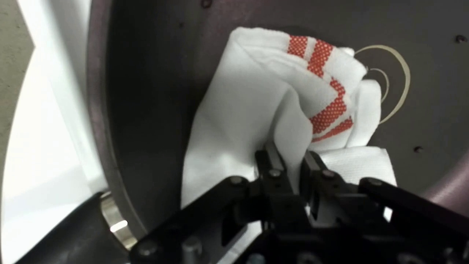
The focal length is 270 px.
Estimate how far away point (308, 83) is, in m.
0.15
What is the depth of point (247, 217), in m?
0.12
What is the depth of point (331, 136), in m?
0.17
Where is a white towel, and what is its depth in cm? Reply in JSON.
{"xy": [288, 95], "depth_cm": 15.3}
